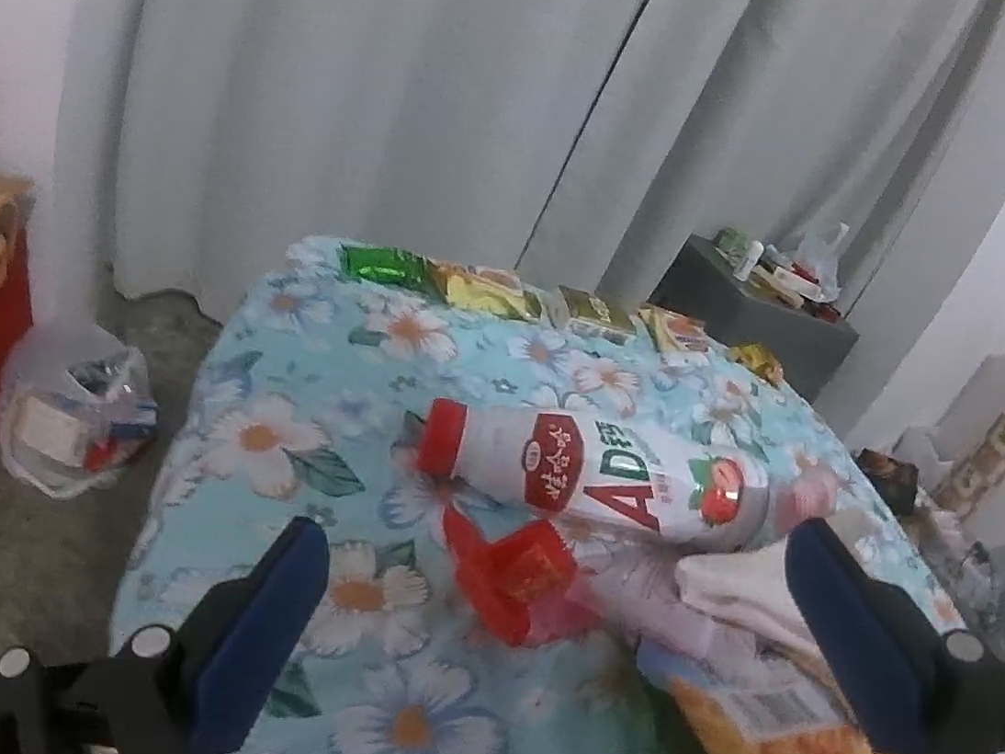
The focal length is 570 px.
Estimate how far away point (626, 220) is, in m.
1.189
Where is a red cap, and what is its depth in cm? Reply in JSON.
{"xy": [440, 443], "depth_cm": 27.4}
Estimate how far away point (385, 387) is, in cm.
32.8
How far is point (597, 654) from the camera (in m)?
0.238
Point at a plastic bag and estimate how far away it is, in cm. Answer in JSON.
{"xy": [73, 410], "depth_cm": 60.5}
